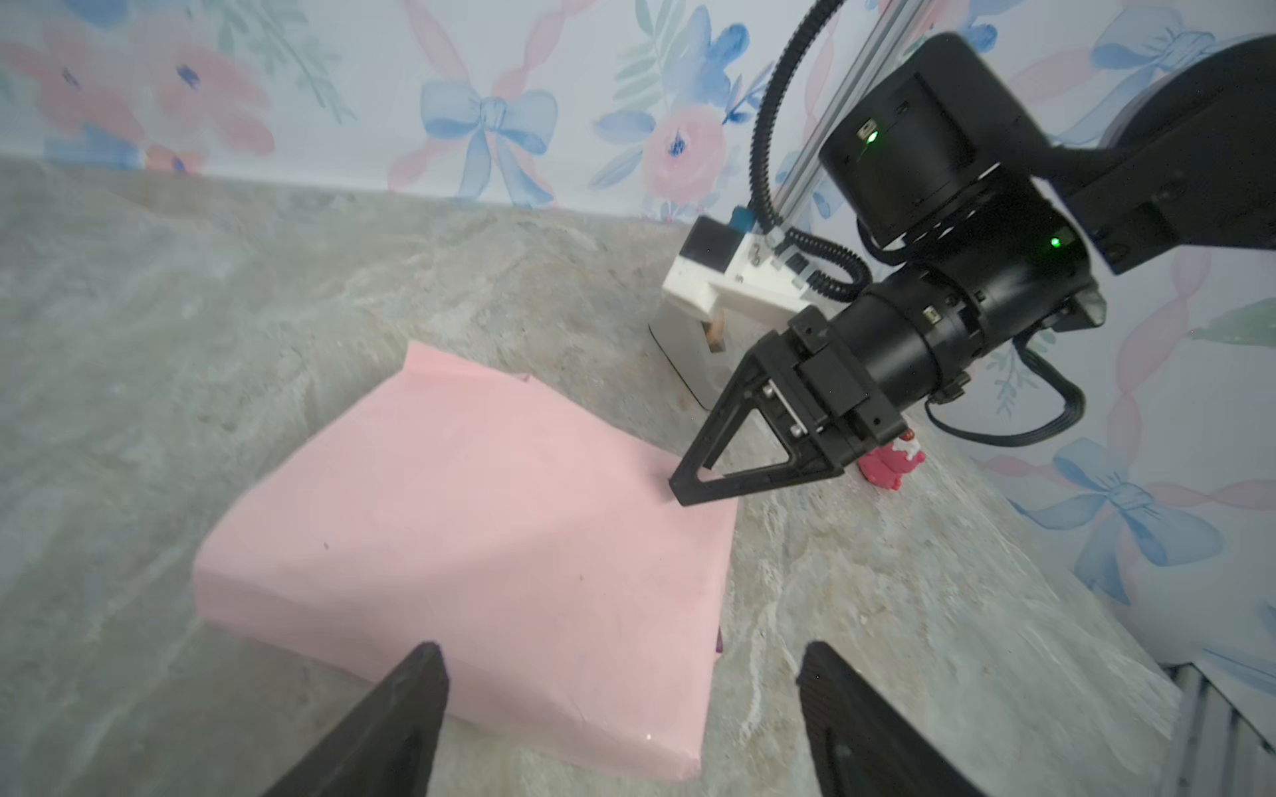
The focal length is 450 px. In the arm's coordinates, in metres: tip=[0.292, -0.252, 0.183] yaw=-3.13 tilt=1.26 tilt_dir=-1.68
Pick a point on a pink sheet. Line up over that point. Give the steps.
Pink sheet: pixel (472, 519)
Spot straight below the gripper: (502, 771)
Error right in the image ~ -0.040 m
Error up in the image ~ 0.073 m
Image right, in the arm's axes = (cos(yaw), sin(yaw)) = (cos(-3.13), sin(-3.13)) = (-1.000, -0.012)
Image up, in the arm's axes = (-sin(yaw), cos(yaw)) = (0.012, -1.000)
Move = error right * image right + error up * image up = -0.040 * (-1.000, -0.012) + 0.073 * (0.012, -1.000) = (0.041, -0.073) m
Goal = tip + move = (0.292, -0.252) + (0.041, -0.073) = (0.333, -0.325) m
Length of the move = sqrt(0.041**2 + (-0.073)**2) = 0.084 m
Lined up already (within 0.02 m)? 0.084 >= 0.02, so no
